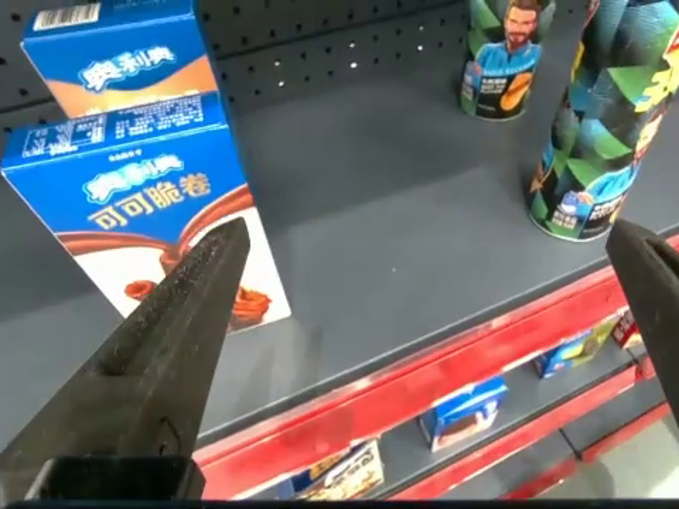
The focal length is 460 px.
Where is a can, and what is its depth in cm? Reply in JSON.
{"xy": [638, 40], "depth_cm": 22.1}
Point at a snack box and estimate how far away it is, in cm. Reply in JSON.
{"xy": [459, 417], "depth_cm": 56.5}
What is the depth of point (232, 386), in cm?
27.0
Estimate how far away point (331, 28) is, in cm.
42.3
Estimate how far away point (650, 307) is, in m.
0.107
